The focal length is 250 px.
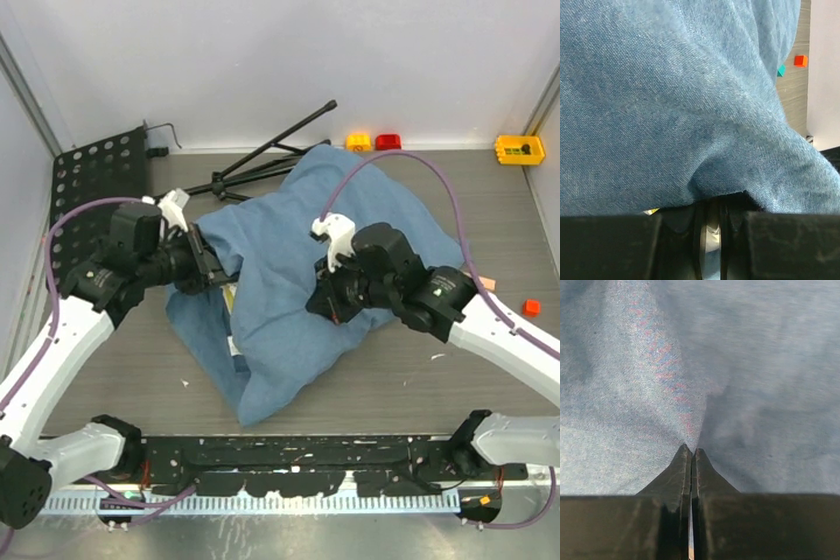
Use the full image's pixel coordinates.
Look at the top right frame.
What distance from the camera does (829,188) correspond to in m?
0.087

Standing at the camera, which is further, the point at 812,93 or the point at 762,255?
the point at 812,93

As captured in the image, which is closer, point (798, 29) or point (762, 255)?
point (762, 255)

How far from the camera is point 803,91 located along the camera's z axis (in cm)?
72.3

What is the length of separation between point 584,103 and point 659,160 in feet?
0.094

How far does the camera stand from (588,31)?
0.075 m

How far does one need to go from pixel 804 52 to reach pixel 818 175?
70.6 centimetres

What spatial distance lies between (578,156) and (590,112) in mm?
15

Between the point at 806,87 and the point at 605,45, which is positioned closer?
the point at 605,45

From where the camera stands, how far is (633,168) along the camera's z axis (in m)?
0.083

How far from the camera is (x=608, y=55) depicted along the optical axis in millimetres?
76

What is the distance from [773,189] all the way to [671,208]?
3.6 cm

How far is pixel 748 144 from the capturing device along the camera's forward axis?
0.274 ft

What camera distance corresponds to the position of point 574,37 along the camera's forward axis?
7.5 cm

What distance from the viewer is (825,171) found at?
3.42 inches

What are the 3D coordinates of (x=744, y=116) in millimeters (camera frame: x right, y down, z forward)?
(14, -8, 80)

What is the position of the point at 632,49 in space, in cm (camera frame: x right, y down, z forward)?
(-2.0, -2.7, 7.7)
